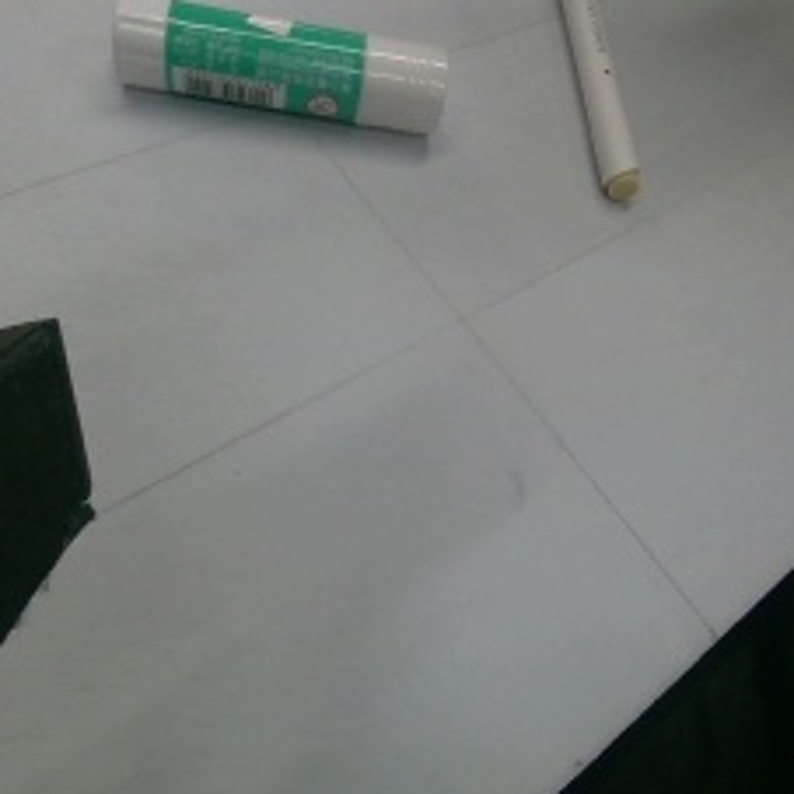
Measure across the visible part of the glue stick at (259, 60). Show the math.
True size ≈ 9.2 cm
Edge pixels: (118, 36), (442, 93)
Size in pixels = √((442 - 118)² + (93 - 36)²) = 329 px
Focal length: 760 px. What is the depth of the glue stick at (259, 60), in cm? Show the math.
Distance = focal length · true size / size in pixels = 760 · 9.2 / 329 = 21.3 cm
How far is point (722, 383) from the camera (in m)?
0.223
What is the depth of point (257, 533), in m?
0.171
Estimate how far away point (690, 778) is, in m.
0.170
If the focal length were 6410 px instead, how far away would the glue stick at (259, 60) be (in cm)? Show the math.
Distance = focal length · true size / size in pixels = 6410 · 9.2 / 329 = 179.2 cm
